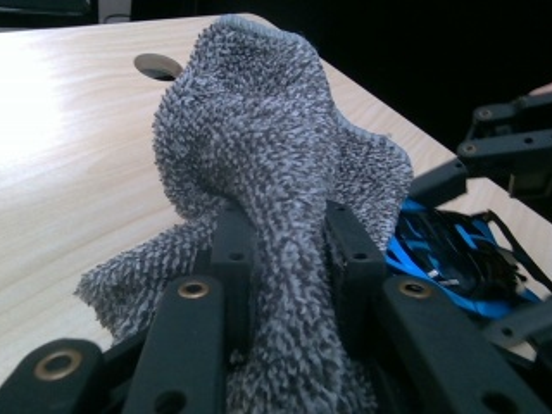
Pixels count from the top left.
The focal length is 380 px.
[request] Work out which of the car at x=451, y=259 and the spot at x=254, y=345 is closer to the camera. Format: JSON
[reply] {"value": "spot at x=254, y=345"}
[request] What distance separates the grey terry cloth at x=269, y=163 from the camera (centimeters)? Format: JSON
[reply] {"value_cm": 9.6}
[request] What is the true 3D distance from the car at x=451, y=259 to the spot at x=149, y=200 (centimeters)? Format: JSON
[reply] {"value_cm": 18.4}
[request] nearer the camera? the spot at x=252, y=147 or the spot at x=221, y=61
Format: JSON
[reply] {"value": "spot at x=252, y=147"}
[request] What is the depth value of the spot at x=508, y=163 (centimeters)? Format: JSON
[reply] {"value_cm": 18.0}
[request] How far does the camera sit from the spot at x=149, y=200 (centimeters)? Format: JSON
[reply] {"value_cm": 24.9}
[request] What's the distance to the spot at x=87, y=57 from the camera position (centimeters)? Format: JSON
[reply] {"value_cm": 32.8}
